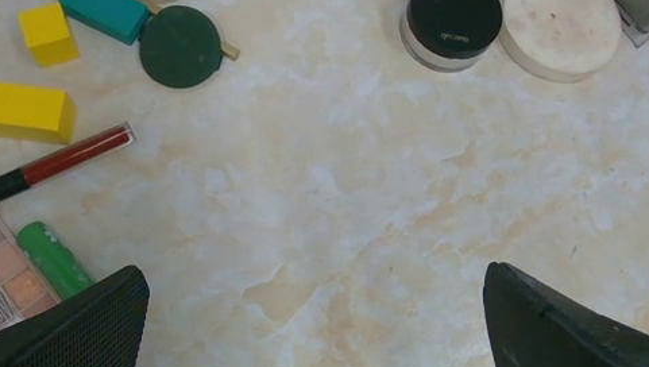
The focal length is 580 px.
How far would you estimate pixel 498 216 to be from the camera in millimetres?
374

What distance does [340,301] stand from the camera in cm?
34.5

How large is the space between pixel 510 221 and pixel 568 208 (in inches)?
1.66

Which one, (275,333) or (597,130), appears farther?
(597,130)

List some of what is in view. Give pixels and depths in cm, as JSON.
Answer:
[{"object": "yellow cube", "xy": [46, 31], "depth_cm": 34.3}, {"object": "dark green disc", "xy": [180, 46], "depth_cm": 36.8}, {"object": "teal block", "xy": [103, 8], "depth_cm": 36.5}, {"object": "long yellow block", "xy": [20, 109], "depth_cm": 32.7}]

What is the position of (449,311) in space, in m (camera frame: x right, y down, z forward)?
(0.076, 0.077, 0.352)

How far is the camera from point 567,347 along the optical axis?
99 mm

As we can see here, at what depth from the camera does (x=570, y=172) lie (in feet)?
1.281

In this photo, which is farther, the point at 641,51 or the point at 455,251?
the point at 641,51

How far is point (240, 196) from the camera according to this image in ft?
1.166

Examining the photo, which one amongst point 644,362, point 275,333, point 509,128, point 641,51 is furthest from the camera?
point 641,51

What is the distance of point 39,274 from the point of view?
320mm

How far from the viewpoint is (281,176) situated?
363mm

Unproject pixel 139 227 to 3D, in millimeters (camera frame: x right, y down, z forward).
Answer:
(-110, 26, 342)

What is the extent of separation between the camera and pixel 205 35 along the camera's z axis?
14.57 inches

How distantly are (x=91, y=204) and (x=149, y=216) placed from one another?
0.114 feet

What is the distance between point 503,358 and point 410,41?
0.291 meters

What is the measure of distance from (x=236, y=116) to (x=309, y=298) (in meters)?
0.123
